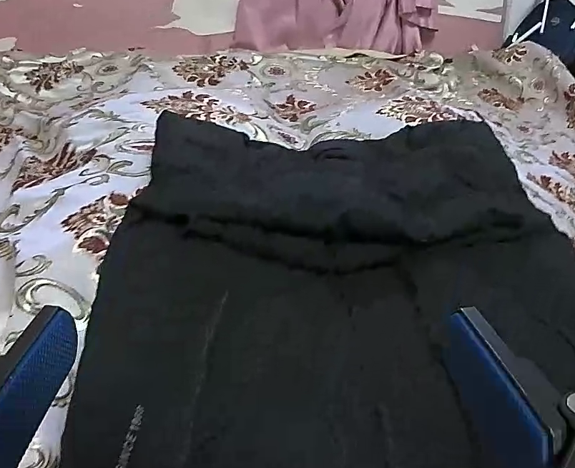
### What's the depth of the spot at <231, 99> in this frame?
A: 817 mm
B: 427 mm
A

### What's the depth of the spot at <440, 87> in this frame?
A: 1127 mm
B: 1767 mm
A

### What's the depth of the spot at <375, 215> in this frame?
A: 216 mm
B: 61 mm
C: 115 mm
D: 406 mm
D

